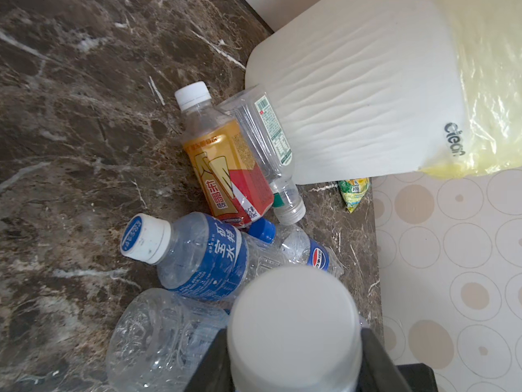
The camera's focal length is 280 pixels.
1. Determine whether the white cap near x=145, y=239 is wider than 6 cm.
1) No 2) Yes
1
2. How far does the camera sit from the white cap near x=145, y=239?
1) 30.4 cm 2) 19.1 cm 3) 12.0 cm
2
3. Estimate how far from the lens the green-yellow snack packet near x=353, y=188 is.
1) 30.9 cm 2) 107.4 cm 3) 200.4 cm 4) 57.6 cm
4
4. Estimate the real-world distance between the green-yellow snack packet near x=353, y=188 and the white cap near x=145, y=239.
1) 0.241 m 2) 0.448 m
2
